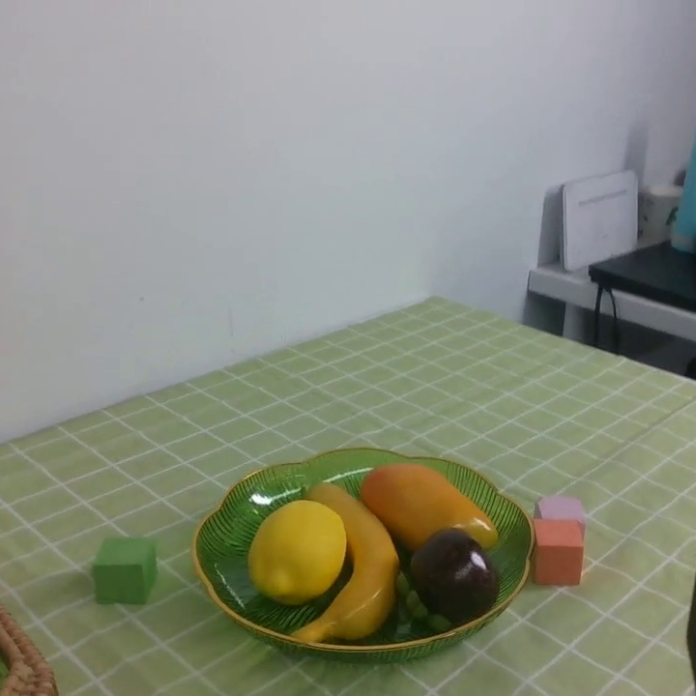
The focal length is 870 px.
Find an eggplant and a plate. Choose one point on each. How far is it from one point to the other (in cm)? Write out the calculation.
Eggplant: pixel (449, 586), depth ≈ 57.5 cm
Plate: pixel (402, 641), depth ≈ 58.4 cm
Gap across the image ≈ 5.0 cm
Depth gap = 58.4 - 57.5 = 0.9 cm
Straight-line distance = √(gap across the image² + depth gap²) = √(5.0² + 0.9²) = 5.1 cm
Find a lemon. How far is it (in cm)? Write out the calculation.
Location: (295, 559)
Opposite edges: (274, 599), (322, 504)
Span in the image = √((322 - 274)² + (599 - 504)²) = 106 px
Physical span ≈ 7.3 cm
Distance from the camera = focal length · physical span / span in the image = 870 · 7.3 / 106 = 59.9 cm
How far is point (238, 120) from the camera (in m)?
0.91
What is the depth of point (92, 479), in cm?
78.5
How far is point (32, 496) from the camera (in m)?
0.76
